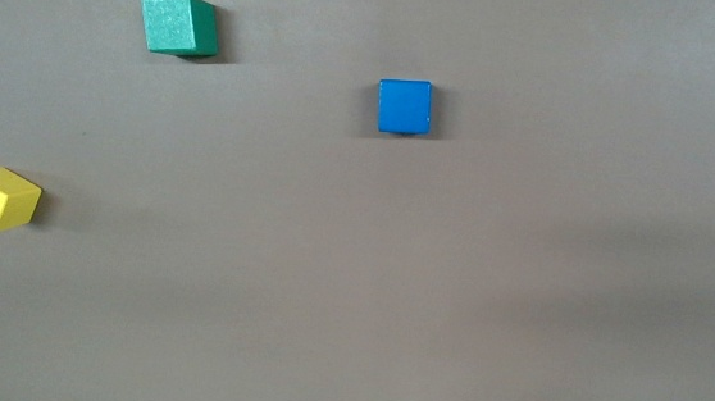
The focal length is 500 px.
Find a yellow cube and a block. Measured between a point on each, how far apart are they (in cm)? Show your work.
Yellow cube: pixel (18, 194), depth ~ 53.1 cm
Block: pixel (181, 23), depth ~ 46.9 cm
Offset across the image ~ 25.8 cm
Depth offset = 53.1 - 46.9 = 6.2 cm
Distance = sqrt(offset across the image**2 + depth offset**2) = sqrt(25.8**2 + 6.2**2) = 26.5 cm
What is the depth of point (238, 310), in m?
0.599
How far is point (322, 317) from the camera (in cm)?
59.6
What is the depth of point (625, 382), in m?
0.604
